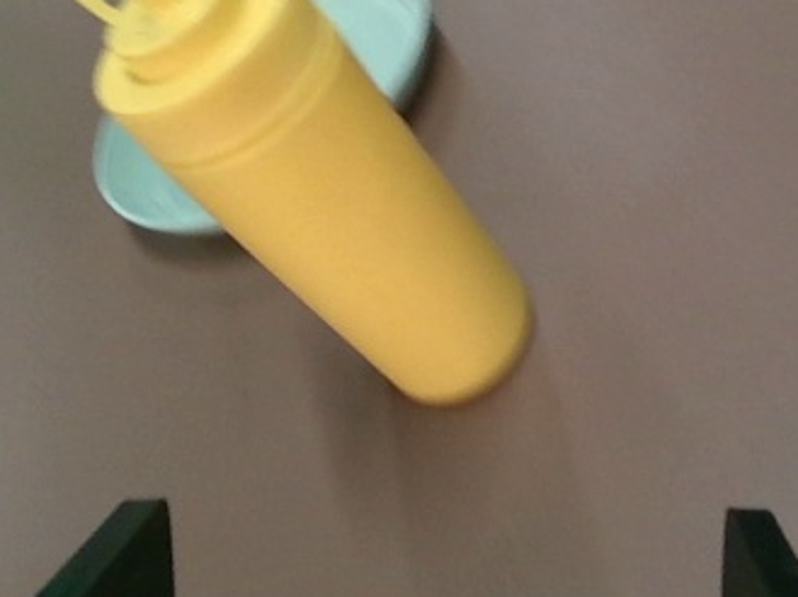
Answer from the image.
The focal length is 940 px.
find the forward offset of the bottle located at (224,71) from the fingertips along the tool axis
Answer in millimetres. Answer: 73 millimetres
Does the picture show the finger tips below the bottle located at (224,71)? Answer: yes
